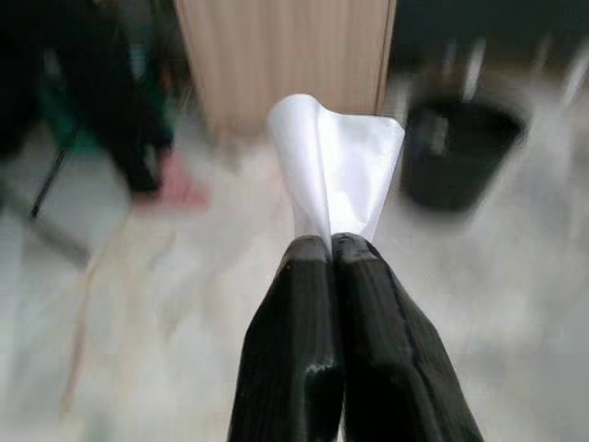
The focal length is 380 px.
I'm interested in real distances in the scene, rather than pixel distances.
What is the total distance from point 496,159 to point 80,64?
94.8 cm

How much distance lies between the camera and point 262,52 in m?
1.027

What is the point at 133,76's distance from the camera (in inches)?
33.52

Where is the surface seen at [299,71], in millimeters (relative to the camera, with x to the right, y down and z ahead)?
(7, -421, 1075)

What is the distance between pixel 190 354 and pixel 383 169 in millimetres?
789

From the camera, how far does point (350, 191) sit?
118 mm

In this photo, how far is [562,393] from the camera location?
0.770m

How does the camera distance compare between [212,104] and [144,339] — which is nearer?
[144,339]

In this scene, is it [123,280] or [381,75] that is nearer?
[123,280]

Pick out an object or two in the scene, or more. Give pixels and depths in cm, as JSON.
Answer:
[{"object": "white paper scrap", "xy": [337, 167], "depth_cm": 12.2}]

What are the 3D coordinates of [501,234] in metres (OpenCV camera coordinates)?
(0.524, 0.043, 0.954)

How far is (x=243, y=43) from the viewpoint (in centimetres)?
100.6

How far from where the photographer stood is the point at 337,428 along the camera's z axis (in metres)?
0.063

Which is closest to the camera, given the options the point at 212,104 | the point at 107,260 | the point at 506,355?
the point at 506,355

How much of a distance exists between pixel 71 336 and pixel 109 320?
8.4cm

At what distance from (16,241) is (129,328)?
0.421m

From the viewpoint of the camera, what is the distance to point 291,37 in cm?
100.1

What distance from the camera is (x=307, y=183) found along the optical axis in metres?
0.108
